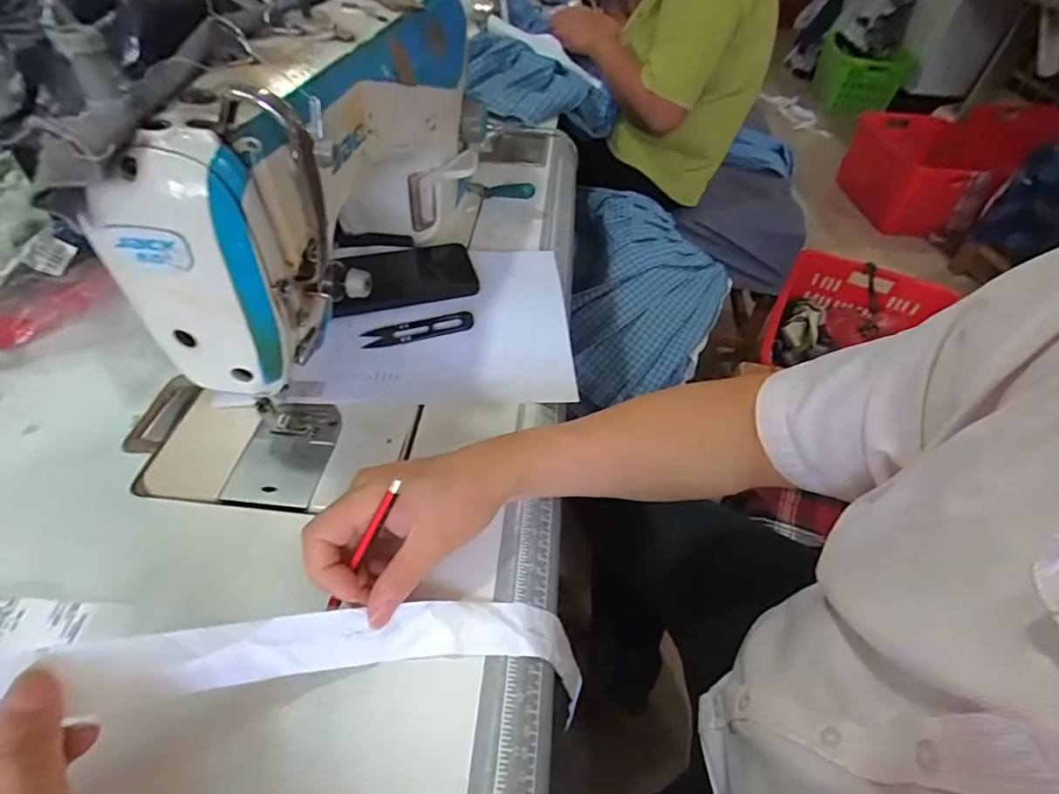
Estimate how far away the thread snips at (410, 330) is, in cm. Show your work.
Endpoints: (362, 345), (474, 323)
True size ≈ 10.4 cm
Size in pixels = sqrt((474 - 362)^2 + (345 - 323)^2) = 114 px
Focal length ≈ 510 px
Depth = focal length * true size / size in pixels = 510 * 10.4 / 114 = 46.5 cm
